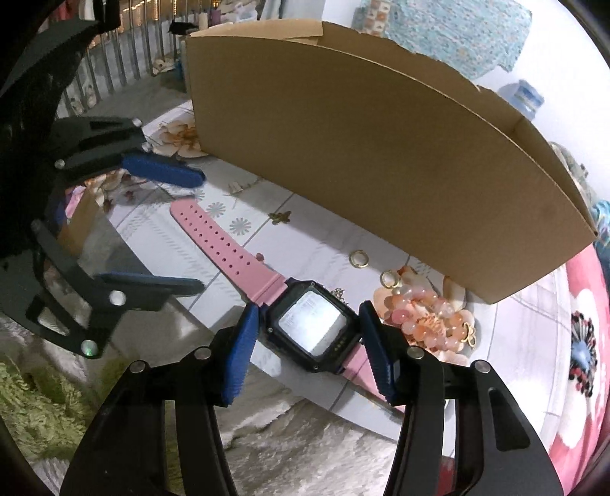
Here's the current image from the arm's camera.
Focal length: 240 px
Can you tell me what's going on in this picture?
A gripper with blue-tipped fingers is closing around a pink-strapped watch on a cluttered white surface, with a second gripper arm reaching in from the left.
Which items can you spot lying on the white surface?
A watch, a cardboard box, rings, beaded jewellery
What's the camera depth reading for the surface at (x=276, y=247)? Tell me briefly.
14.9 cm or so.
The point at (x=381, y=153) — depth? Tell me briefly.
Around 11.5 cm.
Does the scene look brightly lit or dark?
Brightly lit
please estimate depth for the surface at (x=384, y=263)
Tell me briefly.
Close to 15.6 cm.
